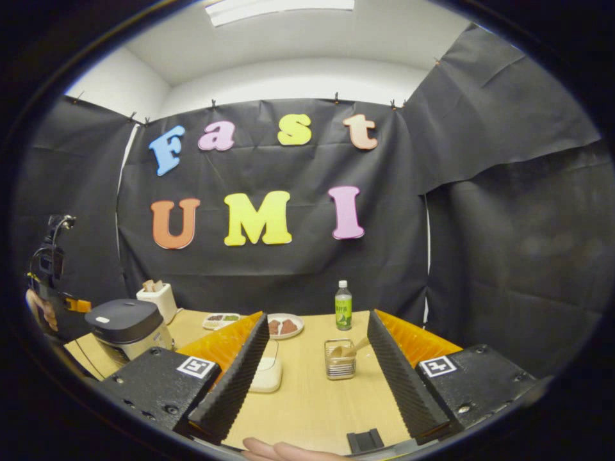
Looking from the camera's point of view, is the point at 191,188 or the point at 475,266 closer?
the point at 475,266

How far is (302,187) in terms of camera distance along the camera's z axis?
42.36 inches

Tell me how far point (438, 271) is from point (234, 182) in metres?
1.19

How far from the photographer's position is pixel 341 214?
104.4cm

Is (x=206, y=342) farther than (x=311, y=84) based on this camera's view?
No

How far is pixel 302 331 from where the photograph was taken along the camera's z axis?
0.69m

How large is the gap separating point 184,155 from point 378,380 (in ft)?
4.71

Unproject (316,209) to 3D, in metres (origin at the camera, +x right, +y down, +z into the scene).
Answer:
(0.044, -0.121, 1.063)

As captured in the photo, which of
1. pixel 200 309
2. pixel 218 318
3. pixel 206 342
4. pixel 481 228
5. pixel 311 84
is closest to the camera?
pixel 206 342

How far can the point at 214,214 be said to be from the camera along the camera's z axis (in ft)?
3.34

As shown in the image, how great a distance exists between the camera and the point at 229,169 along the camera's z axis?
103.4 centimetres

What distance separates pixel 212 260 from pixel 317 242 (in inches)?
22.02

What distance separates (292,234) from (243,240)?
0.26 meters

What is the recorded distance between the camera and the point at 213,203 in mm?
1018

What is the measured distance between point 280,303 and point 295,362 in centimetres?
54.8

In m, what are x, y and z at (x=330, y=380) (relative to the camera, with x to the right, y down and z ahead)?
(0.052, 0.420, 0.382)

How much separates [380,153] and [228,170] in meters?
0.85

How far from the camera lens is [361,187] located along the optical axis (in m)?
1.05

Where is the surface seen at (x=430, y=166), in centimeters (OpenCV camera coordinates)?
(62.1, -37.4, 87.9)

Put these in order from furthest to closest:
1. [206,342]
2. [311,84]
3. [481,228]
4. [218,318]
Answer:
[311,84], [218,318], [481,228], [206,342]

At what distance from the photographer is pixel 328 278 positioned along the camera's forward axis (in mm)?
1032

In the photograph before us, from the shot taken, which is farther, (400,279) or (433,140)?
(400,279)

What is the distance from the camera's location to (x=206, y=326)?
67.7 cm
